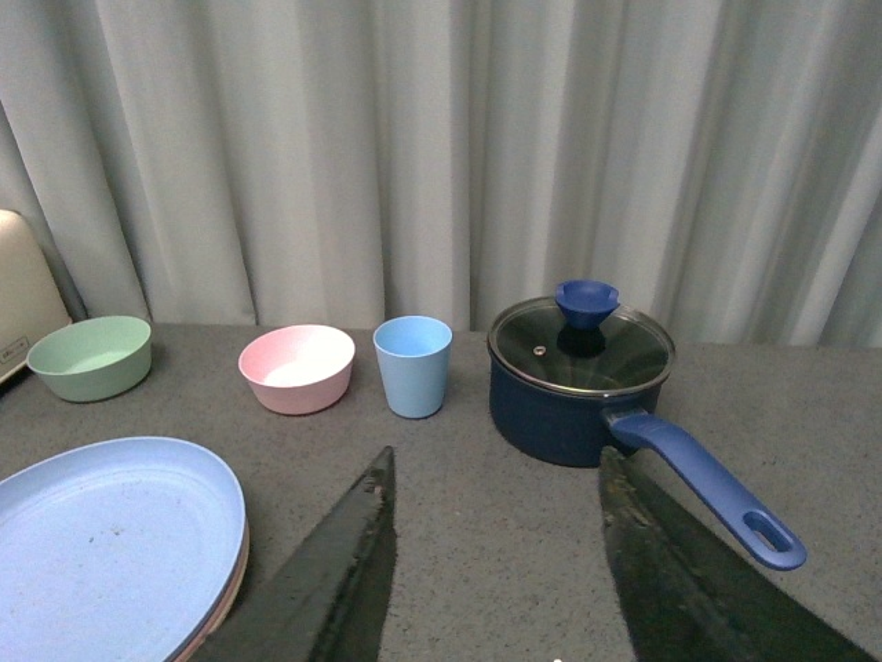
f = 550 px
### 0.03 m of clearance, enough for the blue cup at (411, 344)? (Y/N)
N

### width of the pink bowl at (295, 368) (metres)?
Approximately 0.114 m.

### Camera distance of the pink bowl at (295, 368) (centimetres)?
Around 62.5 cm.

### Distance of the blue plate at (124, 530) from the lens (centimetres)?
42.0 cm or so.

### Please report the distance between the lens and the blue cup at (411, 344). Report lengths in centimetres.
Looks like 58.2 cm.

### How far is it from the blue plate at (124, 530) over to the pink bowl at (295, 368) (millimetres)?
Close to 247 mm.

